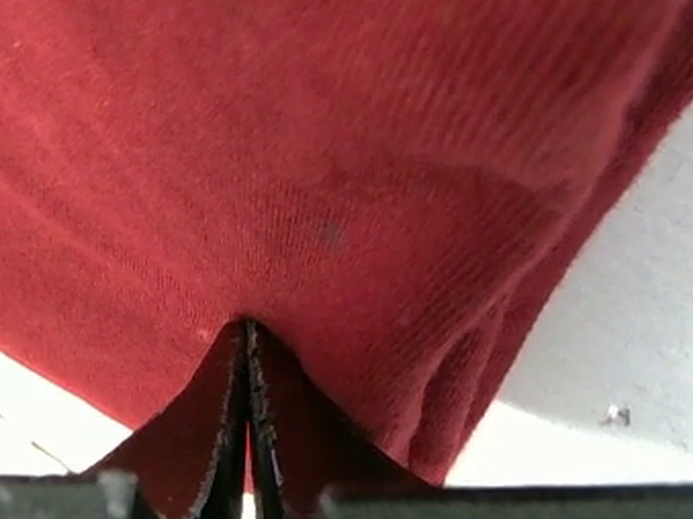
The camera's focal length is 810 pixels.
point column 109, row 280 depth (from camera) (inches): 6.1
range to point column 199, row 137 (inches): 4.4
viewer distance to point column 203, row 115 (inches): 4.2
